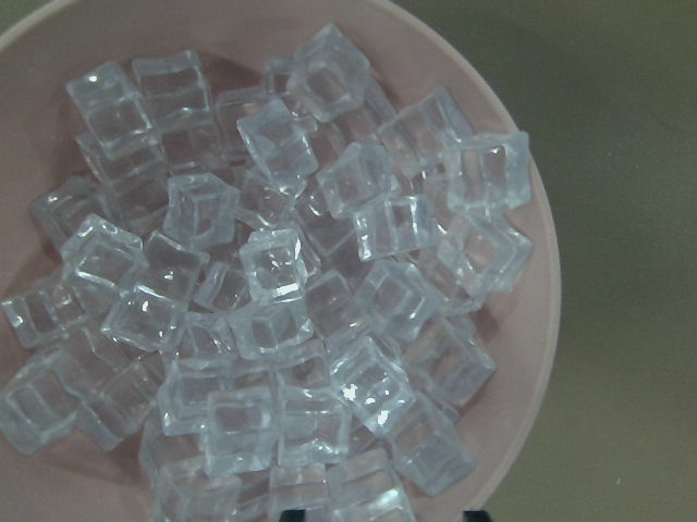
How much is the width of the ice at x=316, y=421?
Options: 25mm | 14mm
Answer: 25mm
